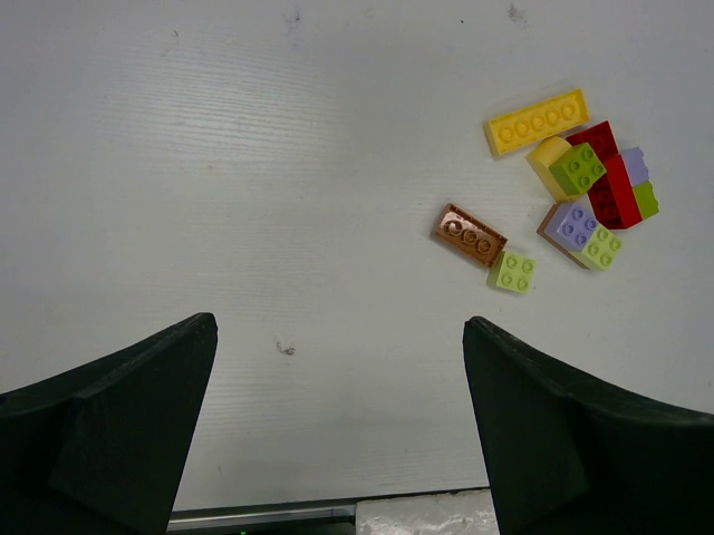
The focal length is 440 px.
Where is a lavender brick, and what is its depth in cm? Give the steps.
Pixel: (571, 225)
Endpoints: (553, 214), (589, 237)
Size in pixels = √((589 - 553)² + (237 - 214)²) = 43 px
Physical size ≈ 3.5 cm
Distance = focal length × physical size / size in pixels = 440 × 3.5 / 43 = 35.8 cm
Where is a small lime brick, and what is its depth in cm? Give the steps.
Pixel: (511, 273)
Endpoints: (492, 266), (531, 277)
Size in pixels = √((531 - 492)² + (277 - 266)²) = 41 px
Physical size ≈ 3.6 cm
Distance = focal length × physical size / size in pixels = 440 × 3.6 / 41 = 38.6 cm
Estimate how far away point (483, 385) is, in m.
0.12
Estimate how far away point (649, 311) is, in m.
0.43
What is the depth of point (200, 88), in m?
0.34
